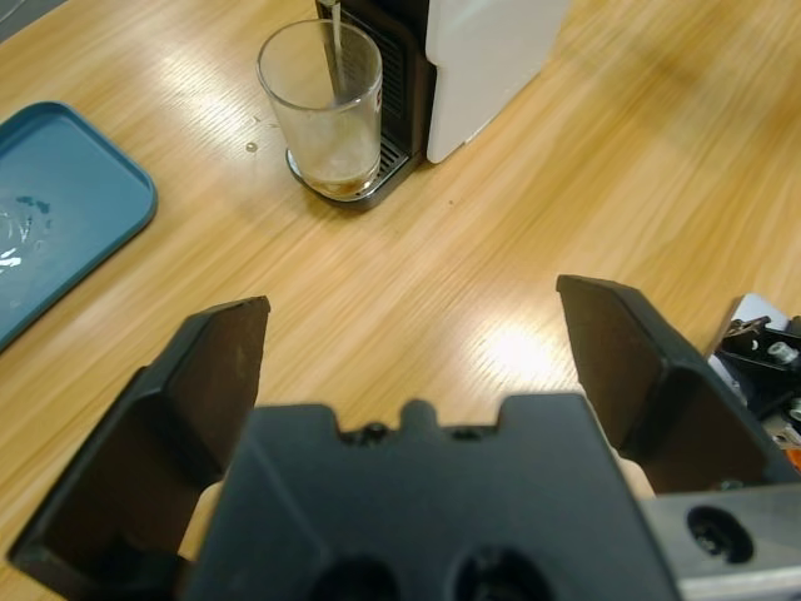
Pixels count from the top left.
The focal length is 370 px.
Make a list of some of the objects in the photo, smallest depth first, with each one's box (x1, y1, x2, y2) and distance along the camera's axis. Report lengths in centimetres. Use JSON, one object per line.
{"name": "black mechanical device", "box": [9, 277, 801, 601], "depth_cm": 4.6}
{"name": "clear glass cup", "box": [258, 20, 382, 200], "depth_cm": 22.7}
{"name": "black white coffee machine", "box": [332, 0, 569, 209], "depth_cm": 23.6}
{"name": "black mechanical device", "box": [715, 316, 801, 449], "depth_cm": 26.7}
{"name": "blue tray", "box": [0, 103, 156, 349], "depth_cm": 29.7}

